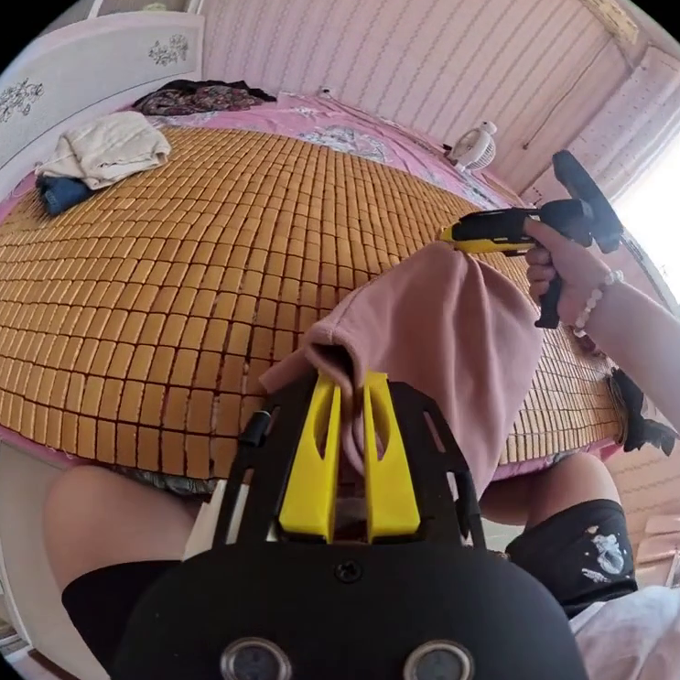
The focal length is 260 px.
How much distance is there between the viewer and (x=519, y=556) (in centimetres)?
20.4

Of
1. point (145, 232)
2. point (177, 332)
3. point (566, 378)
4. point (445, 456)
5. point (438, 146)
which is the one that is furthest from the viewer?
point (438, 146)

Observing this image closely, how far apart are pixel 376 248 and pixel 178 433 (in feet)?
1.25

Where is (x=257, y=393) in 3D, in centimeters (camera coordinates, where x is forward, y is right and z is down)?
(22.9, -7.7, 4.8)

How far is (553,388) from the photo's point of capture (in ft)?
1.25

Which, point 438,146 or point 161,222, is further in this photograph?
point 438,146

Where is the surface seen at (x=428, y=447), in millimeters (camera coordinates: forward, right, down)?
(77, 29, 35)

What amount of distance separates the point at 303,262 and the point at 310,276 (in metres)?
0.03

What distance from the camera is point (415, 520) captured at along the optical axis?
0.06m

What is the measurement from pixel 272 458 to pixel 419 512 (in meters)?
0.05

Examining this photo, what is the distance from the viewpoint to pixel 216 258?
29.7cm

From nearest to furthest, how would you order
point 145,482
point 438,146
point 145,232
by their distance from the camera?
point 145,482, point 145,232, point 438,146

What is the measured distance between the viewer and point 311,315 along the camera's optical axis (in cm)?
29.8

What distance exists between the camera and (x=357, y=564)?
42mm

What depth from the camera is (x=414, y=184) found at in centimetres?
65.6

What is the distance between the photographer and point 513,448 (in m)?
0.28

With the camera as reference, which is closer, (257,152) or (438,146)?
(257,152)

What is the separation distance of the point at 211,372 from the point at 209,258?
15.6 centimetres

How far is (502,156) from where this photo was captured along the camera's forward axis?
1435mm

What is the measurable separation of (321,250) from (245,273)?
4.70 inches

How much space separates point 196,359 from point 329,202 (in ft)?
1.23

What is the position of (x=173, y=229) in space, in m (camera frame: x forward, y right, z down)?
(0.304, -0.234, -0.159)

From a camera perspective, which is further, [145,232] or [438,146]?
[438,146]
